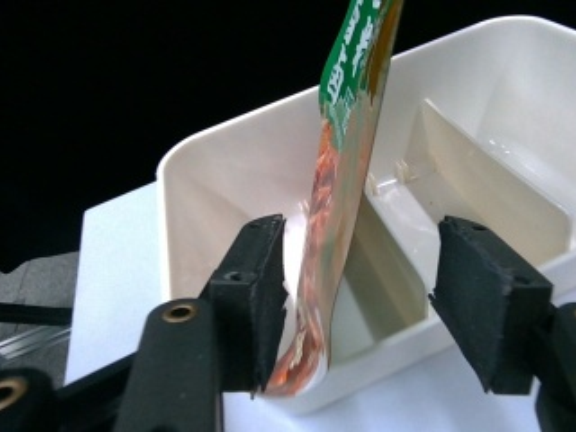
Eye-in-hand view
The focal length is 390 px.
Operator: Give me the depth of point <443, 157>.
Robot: 0.256 meters from the camera.
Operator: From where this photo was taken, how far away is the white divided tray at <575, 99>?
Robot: That's 0.208 meters.
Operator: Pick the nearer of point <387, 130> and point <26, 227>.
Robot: Should be point <387, 130>.
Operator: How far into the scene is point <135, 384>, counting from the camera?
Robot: It's about 0.056 meters away.
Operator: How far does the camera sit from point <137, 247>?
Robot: I'd estimate 0.325 meters.
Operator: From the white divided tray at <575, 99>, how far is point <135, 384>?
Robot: Around 0.256 meters, point to point.
